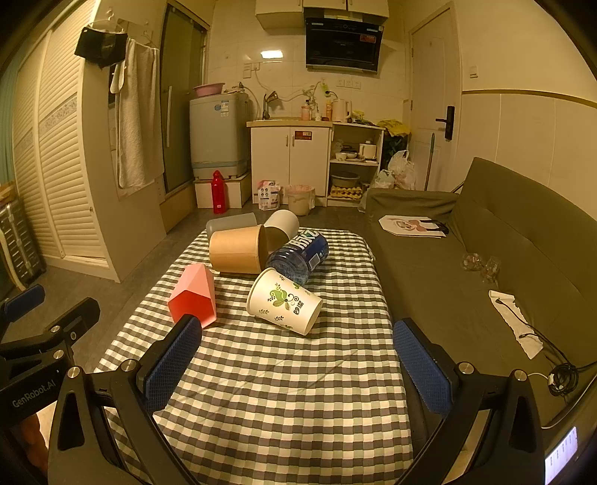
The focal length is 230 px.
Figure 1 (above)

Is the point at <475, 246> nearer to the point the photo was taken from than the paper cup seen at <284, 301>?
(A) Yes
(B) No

B

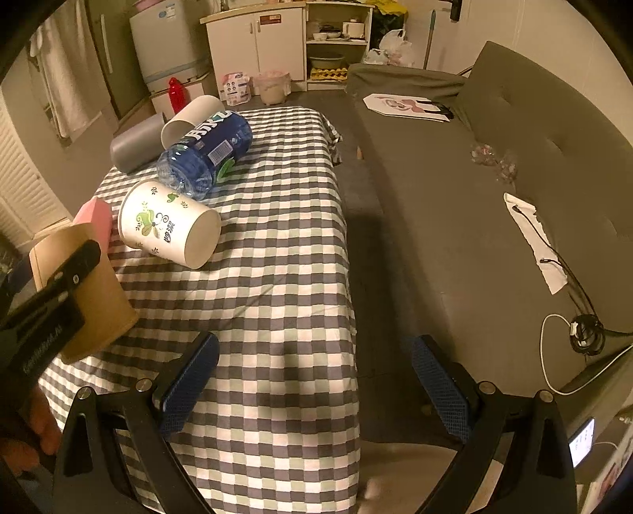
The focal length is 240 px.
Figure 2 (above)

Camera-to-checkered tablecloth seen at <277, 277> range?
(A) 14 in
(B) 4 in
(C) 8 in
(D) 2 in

C

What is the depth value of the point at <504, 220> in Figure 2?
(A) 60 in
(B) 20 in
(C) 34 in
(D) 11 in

B

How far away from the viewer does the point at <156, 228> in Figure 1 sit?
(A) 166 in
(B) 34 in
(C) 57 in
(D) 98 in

C

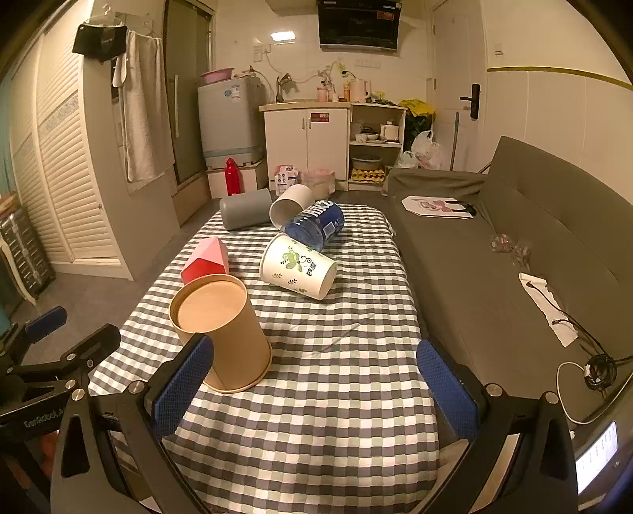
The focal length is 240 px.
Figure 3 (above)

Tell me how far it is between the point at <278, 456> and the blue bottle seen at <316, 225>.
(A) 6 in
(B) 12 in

B

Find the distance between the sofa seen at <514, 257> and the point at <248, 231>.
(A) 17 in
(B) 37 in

B

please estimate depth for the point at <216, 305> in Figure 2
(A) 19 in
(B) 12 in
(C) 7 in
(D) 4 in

C

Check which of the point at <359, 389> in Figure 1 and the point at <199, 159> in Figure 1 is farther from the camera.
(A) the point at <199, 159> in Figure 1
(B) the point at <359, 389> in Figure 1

A

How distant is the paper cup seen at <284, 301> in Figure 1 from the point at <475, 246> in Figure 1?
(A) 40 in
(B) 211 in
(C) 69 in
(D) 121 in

A

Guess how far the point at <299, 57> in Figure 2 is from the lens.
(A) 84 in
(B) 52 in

B

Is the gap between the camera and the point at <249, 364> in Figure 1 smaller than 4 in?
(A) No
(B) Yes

A

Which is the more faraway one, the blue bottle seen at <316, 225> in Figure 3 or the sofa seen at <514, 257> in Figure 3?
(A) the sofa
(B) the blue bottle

A

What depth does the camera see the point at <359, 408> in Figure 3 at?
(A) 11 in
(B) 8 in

B

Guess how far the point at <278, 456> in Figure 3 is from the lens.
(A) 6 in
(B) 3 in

A

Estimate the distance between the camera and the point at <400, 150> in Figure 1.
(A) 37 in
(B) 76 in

B

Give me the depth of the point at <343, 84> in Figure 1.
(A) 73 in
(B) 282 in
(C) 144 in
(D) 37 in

A

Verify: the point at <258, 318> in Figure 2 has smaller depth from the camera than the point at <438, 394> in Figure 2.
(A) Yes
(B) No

B

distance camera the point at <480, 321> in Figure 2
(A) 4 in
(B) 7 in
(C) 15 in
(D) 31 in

C

